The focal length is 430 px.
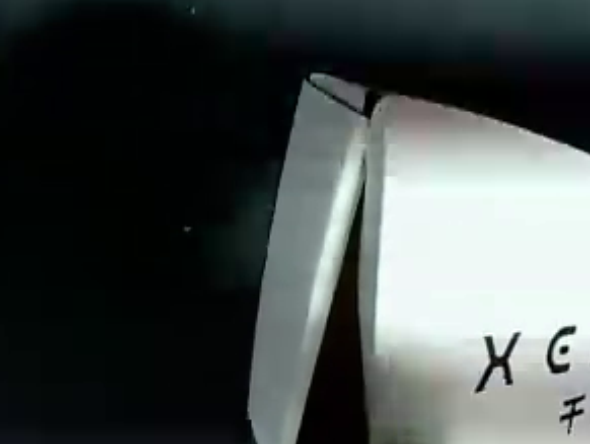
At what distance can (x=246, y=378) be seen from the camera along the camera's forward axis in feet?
0.56

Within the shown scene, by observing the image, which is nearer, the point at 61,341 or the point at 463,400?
the point at 463,400

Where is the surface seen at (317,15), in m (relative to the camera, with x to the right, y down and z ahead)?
(0.003, -0.056, 0.107)

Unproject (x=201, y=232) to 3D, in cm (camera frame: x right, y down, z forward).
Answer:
(-2.9, 0.2, 13.3)

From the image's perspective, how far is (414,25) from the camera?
113mm

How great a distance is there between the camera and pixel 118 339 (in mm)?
144

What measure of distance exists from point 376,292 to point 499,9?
98 millimetres

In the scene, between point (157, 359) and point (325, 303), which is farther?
point (157, 359)

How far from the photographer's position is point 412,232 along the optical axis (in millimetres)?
91

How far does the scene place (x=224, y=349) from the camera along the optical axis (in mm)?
160

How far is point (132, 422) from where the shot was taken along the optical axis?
0.549 ft

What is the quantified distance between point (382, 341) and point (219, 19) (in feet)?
0.29

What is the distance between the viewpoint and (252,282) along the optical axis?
0.15 meters

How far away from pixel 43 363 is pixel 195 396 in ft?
0.22

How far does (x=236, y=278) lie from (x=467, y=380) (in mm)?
82

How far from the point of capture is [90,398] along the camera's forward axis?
15.4cm

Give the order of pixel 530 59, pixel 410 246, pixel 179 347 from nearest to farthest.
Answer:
pixel 410 246 → pixel 530 59 → pixel 179 347

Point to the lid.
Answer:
(530, 323)
